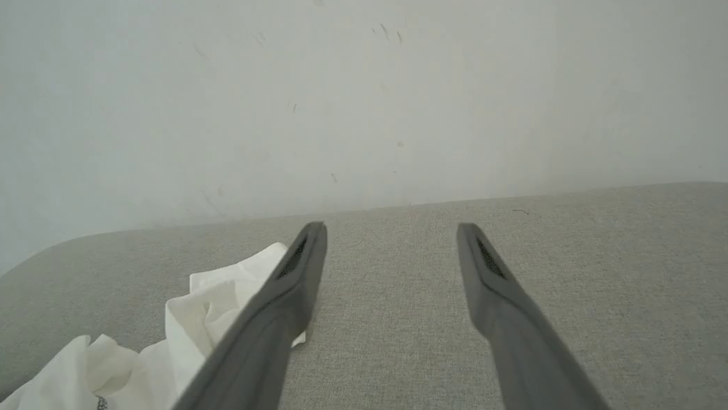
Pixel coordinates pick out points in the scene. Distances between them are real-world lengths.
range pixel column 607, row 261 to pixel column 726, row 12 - 14 inches
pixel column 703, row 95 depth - 16 inches
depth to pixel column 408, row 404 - 9 inches
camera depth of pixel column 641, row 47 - 15 inches
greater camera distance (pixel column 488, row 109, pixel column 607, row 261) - Pixel column 488, row 109
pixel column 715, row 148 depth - 17 inches
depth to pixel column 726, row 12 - 14 inches
